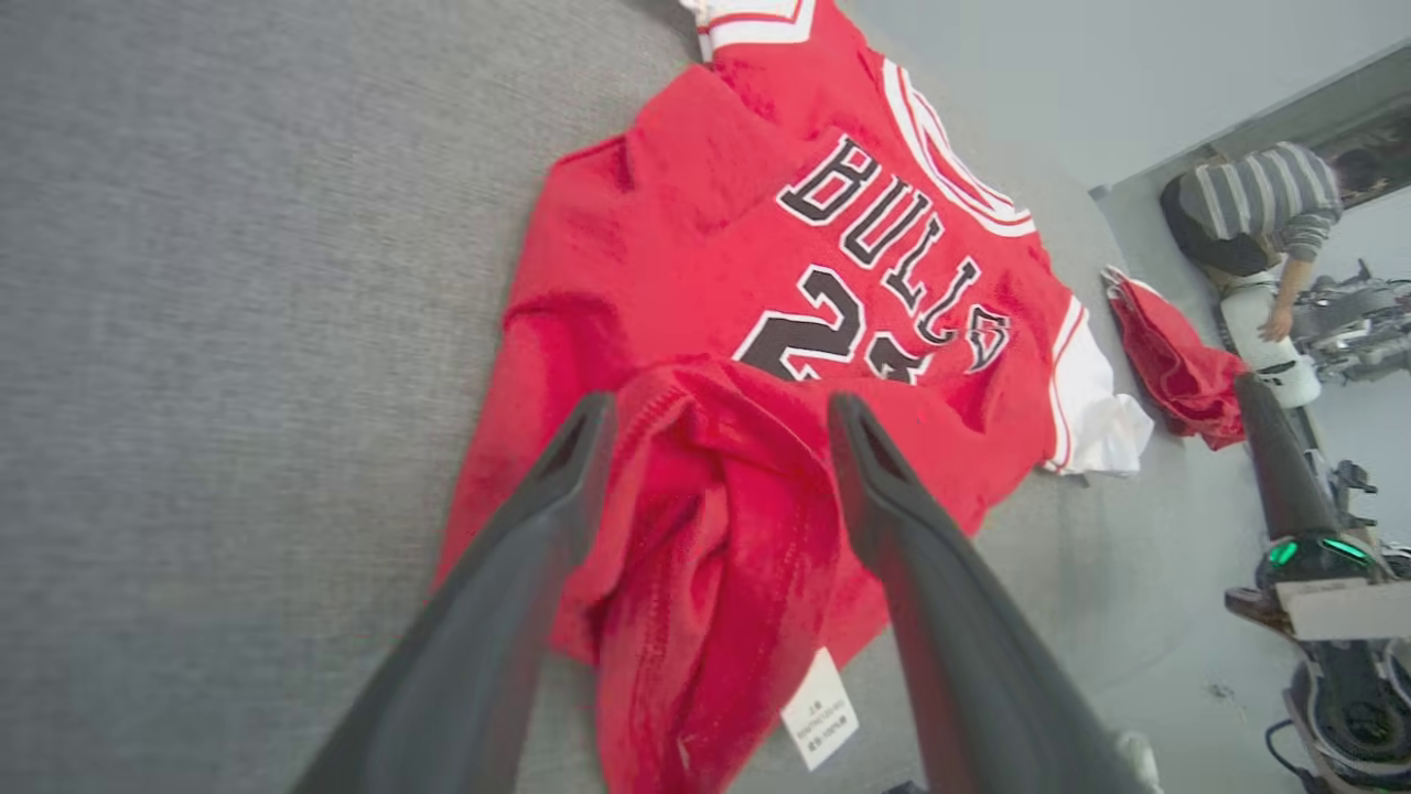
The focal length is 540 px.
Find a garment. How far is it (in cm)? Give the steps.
Position in the image: (1266, 194)
Edge pixels: (1252, 234), (1273, 147)
Size in pixels = sqrt((1273 - 1252)^2 + (234 - 147)^2) = 89 px
Actual size ≈ 34.6 cm
Distance = focal length * actual size / size in pixels = 540 * 34.6 / 89 = 209.9 cm
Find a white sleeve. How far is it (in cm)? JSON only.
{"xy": [1099, 417], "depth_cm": 33.8}
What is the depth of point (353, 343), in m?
0.135
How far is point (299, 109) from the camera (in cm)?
13.9
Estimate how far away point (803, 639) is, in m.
0.147
